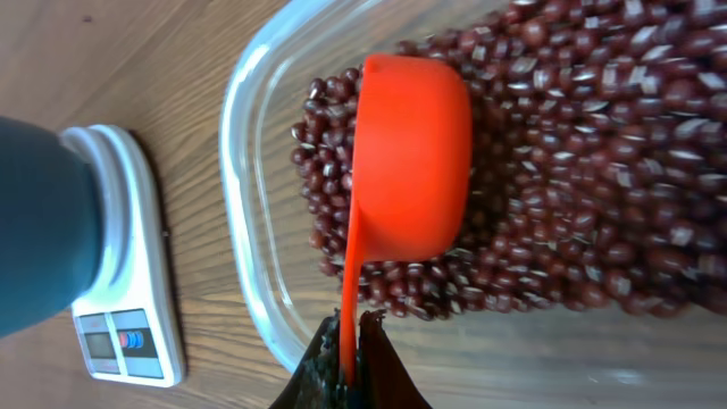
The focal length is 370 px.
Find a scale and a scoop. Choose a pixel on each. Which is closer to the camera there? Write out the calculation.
Scale: at (125, 322), depth ~ 29.2 cm
Scoop: at (412, 141), depth ~ 9.2 cm
Depths: 9.2 < 29.2
Closer: scoop
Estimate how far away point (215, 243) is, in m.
0.255
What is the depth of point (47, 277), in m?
0.234
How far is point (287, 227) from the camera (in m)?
0.213
